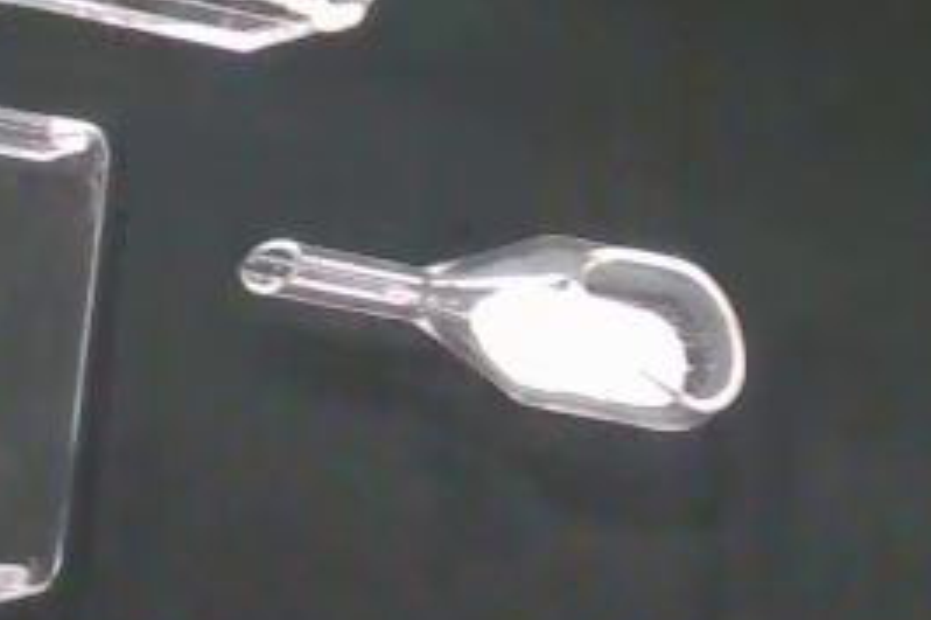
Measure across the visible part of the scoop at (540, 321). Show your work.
True size ≈ 10.6 cm
Opposite edges: (238, 269), (742, 357)
Size in the image = √((742 - 238)² + (357 - 269)²) = 512 px
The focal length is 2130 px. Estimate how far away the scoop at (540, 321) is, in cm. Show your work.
Distance = focal length · true size / size in the image = 2130 · 10.6 / 512 = 44.1 cm
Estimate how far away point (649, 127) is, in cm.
48.4
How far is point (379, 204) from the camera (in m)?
0.449
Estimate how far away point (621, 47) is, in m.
0.493
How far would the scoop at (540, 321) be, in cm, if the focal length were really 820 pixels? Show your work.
Distance = focal length · true size / size in the image = 820 · 10.6 / 512 = 17.0 cm
